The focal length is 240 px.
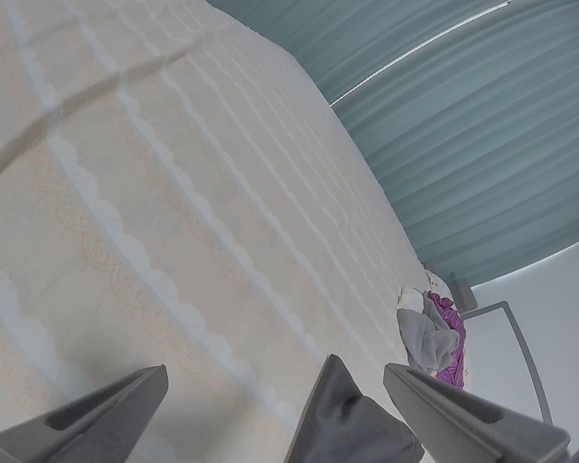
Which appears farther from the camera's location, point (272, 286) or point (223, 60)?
point (223, 60)

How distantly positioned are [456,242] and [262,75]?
1683mm

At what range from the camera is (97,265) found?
11.0 centimetres

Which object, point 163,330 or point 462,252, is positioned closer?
point 163,330

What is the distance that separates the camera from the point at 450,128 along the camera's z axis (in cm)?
125.5

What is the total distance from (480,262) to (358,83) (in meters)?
1.524

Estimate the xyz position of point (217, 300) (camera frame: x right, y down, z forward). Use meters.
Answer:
(-0.053, 0.051, 0.165)

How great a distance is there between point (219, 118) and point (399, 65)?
1.488 m

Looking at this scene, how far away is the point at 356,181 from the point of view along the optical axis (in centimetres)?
73.3

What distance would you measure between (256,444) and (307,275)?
0.601 ft

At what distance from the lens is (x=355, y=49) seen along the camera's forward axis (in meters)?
1.260

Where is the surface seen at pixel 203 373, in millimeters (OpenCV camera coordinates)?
(-55, 91, 129)

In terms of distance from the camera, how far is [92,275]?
105mm

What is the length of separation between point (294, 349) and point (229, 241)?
0.116 m

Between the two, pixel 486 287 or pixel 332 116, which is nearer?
pixel 332 116

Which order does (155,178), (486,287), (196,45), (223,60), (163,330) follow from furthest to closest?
(486,287) > (223,60) > (196,45) > (155,178) > (163,330)

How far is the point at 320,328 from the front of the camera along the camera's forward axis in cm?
25.0

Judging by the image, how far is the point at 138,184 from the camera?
0.154 meters

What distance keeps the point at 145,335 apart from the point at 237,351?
6.8cm

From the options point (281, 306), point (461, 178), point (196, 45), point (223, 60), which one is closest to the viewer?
point (281, 306)

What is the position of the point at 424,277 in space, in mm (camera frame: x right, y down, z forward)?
(753, 239, 1200)

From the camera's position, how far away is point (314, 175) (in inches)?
17.52

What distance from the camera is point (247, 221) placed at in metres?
0.234
